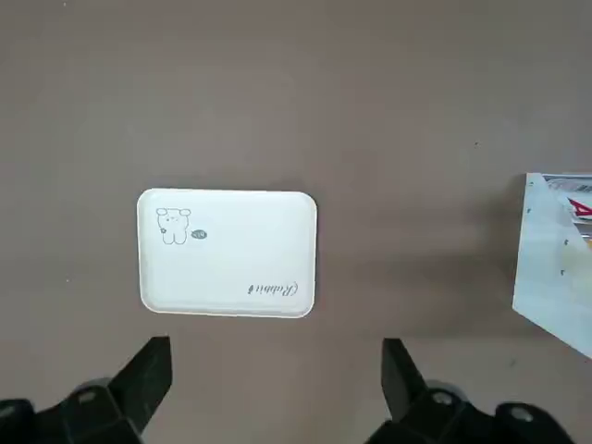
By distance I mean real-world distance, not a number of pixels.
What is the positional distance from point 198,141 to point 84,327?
15.88 inches

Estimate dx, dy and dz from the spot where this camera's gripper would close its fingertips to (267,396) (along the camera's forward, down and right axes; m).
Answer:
(0.504, 0.262, -0.047)

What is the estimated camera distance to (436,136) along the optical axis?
1.924 ft

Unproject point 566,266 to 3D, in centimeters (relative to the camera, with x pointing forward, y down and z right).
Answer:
(49.6, 5.5, 37.5)

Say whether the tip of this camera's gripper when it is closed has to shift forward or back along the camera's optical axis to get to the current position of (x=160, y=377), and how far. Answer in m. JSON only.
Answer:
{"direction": "back", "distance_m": 0.026}

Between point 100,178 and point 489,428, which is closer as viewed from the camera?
point 489,428

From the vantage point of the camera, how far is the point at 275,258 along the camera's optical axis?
0.622 m

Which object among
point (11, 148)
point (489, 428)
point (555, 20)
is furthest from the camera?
point (11, 148)

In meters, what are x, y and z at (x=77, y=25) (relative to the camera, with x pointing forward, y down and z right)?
(0.582, -0.330, -0.361)

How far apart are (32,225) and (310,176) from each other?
49.9cm

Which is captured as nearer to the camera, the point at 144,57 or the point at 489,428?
the point at 489,428

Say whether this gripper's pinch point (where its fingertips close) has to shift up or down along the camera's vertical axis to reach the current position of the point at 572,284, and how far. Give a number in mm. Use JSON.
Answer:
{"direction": "down", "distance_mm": 28}

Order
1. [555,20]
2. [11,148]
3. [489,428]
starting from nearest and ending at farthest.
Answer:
[489,428], [555,20], [11,148]

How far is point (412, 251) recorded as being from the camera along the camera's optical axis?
614 millimetres

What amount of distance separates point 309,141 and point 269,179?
9.1 centimetres

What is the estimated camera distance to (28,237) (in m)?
0.635

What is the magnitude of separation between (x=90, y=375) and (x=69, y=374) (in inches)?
1.54

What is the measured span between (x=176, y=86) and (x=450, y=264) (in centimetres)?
55.0

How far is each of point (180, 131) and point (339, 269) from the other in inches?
14.00

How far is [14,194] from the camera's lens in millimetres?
625

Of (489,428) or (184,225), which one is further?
(184,225)

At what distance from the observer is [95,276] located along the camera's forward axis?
25.22 inches

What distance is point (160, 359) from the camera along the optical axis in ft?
0.426

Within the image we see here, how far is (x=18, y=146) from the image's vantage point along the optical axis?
613 millimetres

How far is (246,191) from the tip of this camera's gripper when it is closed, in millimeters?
472

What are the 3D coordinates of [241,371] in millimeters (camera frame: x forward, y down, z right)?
(656, 264, -102)

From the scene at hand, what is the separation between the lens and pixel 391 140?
590 mm
